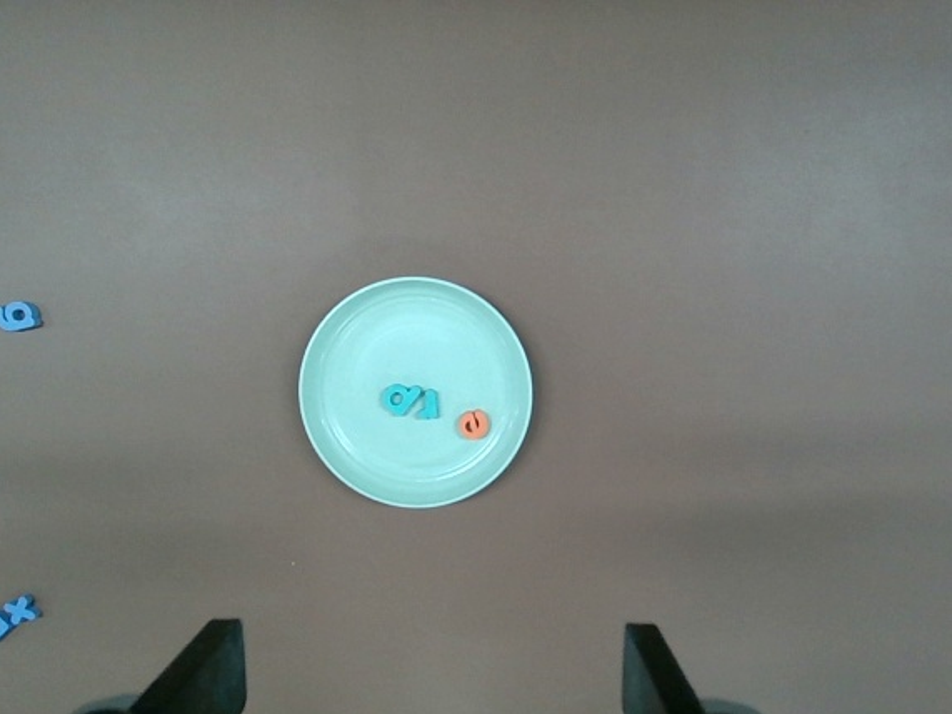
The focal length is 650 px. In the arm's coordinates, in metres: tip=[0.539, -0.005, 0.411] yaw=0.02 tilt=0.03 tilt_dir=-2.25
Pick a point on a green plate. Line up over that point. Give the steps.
Green plate: at (395, 326)
Spot straight below the gripper: (476, 405)
Offset right in the image ≈ -0.069 m
Offset up in the image ≈ 0.069 m
Image right, in the arm's axes = (cos(yaw), sin(yaw)) = (cos(0.02), sin(0.02)) = (1.000, 0.020)
Image up, in the arm's axes = (-sin(yaw), cos(yaw)) = (-0.020, 1.000)
Move = offset right * image right + offset up * image up = -0.069 * (1.000, 0.020) + 0.069 * (-0.020, 1.000) = (-0.070, 0.068) m
Goal = tip + move = (0.539, -0.005) + (-0.070, 0.068) = (0.469, 0.063) m
Length of the move = sqrt((-0.070)^2 + 0.068^2) = 0.098 m
Lined up to begin with (within 0.02 m)? 0.098 >= 0.02, so no
